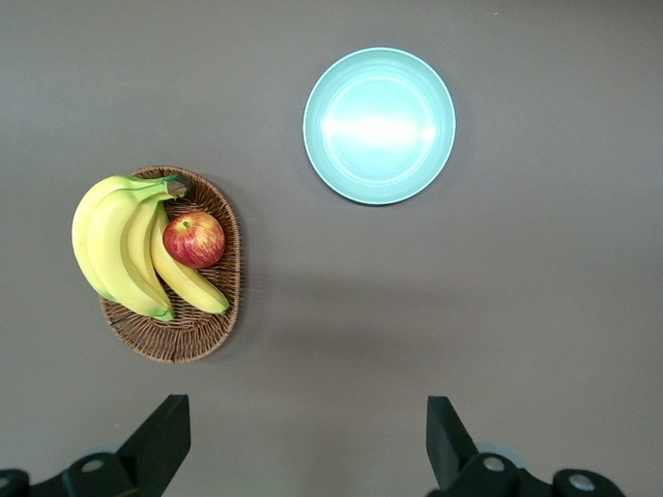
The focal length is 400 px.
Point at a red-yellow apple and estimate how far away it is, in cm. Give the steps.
Pixel: (194, 237)
Edges: (180, 216), (210, 265)
Size in the image = sqrt((210 - 180)**2 + (265 - 216)**2) = 57 px
Actual size ~ 7.5 cm
Depth = focal length * actual size / size in the image = 400 * 7.5 / 57 = 52.6 cm
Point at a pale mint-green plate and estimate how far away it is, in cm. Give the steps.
Pixel: (378, 114)
Edges: (324, 181), (434, 70)
Size in the image = sqrt((434 - 324)**2 + (181 - 70)**2) = 156 px
Actual size ~ 19.9 cm
Depth = focal length * actual size / size in the image = 400 * 19.9 / 156 = 51.0 cm
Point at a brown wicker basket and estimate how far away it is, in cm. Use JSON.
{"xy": [190, 337], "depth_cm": 59.3}
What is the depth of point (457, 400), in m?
0.60
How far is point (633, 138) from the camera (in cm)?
52.8
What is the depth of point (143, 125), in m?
0.56
